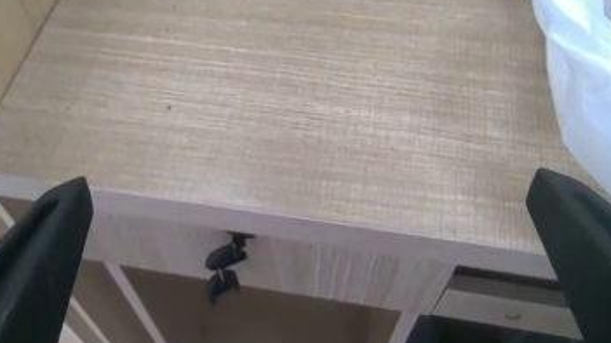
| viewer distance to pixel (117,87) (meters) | 0.348 |
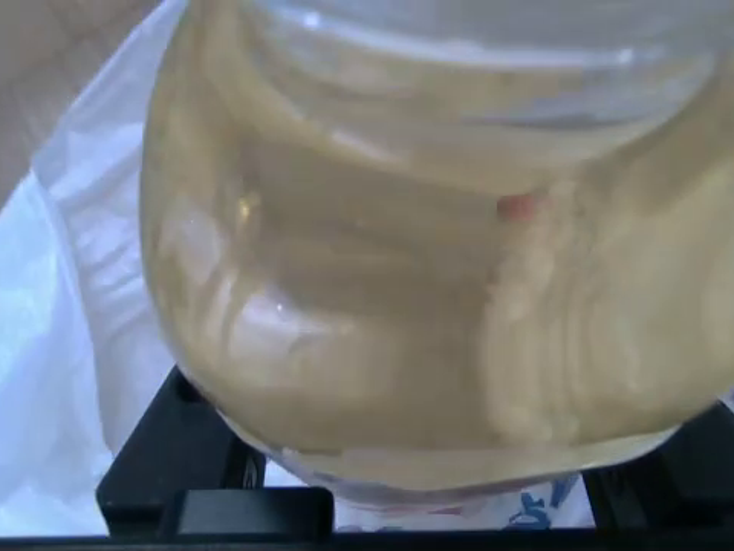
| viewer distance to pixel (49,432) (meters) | 0.188 |
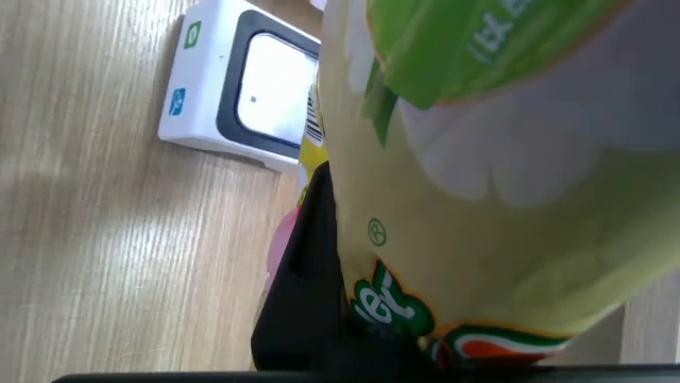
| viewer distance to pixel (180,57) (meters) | 0.212 |
